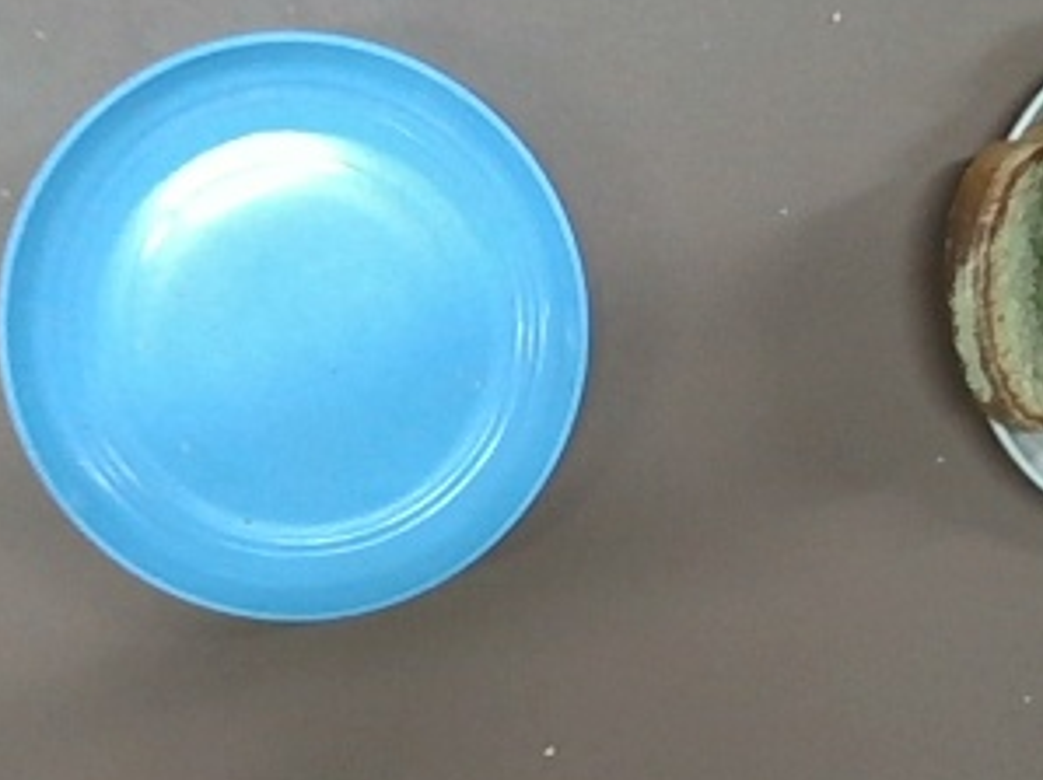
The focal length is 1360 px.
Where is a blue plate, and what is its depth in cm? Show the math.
Position in the image: (292, 327)
Edge pixels: (294, 33), (294, 620)
Apparent span = 620 - 33 = 587 px
Physical span: about 20.0 cm
Depth = focal length * physical span / apparent span = 1360 * 20.0 / 587 = 46.3 cm
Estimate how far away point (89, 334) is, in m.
0.467
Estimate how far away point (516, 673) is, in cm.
52.1
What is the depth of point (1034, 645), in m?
0.530
